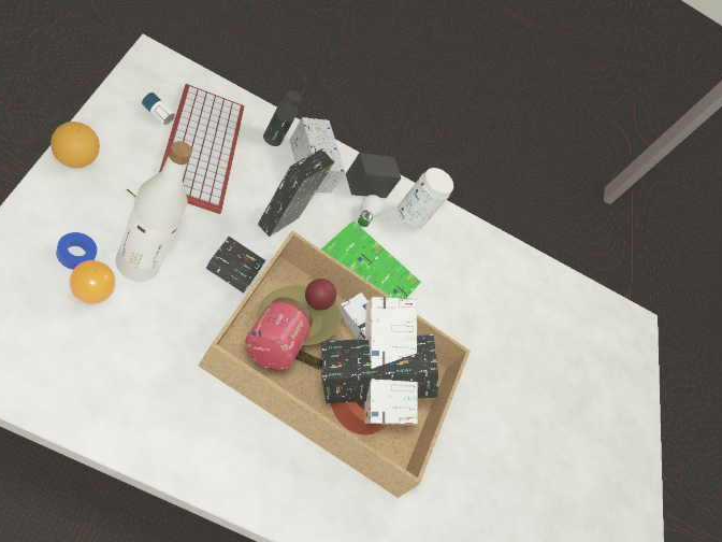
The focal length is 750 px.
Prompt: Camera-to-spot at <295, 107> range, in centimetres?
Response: 151 centimeters

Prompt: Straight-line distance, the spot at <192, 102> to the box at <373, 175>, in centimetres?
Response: 40 centimeters

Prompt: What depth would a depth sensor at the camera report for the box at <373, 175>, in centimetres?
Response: 156 centimeters

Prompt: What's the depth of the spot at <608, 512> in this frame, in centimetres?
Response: 144 centimeters

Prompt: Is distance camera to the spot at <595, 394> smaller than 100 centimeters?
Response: nope

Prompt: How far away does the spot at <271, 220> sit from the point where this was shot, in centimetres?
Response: 142 centimeters

